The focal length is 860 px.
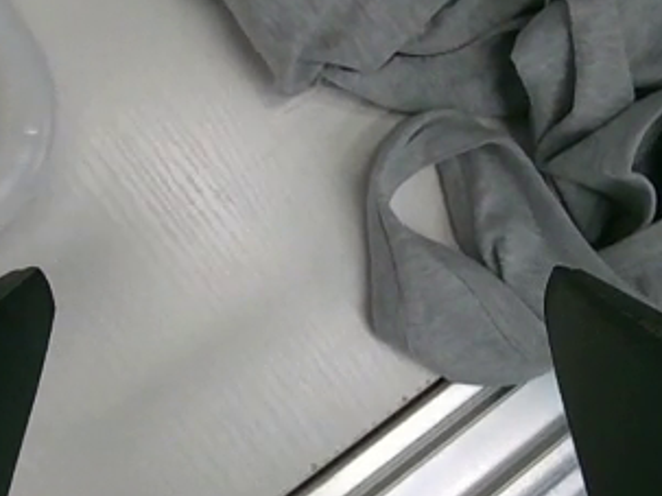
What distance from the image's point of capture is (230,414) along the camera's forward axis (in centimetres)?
33.2

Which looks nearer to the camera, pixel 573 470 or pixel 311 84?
pixel 311 84

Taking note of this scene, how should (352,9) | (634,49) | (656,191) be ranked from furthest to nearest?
(656,191)
(634,49)
(352,9)

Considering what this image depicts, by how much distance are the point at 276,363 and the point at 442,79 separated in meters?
0.129

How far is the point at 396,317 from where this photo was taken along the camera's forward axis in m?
0.336

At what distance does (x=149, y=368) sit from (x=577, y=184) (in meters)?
0.181

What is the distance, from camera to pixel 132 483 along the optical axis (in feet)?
1.058

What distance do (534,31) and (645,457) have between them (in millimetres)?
220

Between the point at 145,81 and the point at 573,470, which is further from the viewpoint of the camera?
the point at 573,470

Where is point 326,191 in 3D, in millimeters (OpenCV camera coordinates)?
(-2, -23, 342)

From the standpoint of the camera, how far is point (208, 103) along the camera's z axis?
330 millimetres

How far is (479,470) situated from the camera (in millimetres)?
355

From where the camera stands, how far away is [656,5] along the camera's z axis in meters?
0.325

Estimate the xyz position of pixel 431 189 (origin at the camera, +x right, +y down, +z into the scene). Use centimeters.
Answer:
(4.1, -2.5, 35.4)

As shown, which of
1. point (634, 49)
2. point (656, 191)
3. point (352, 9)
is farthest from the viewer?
point (656, 191)

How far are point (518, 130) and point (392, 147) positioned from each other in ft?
0.196

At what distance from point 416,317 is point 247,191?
0.266ft

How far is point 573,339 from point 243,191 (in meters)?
0.210

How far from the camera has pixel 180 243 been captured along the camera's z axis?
32.7cm

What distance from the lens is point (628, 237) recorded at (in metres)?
0.334

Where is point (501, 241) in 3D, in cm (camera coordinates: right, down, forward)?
(6.6, -0.3, 33.6)

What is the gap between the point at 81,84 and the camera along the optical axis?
1.042 feet
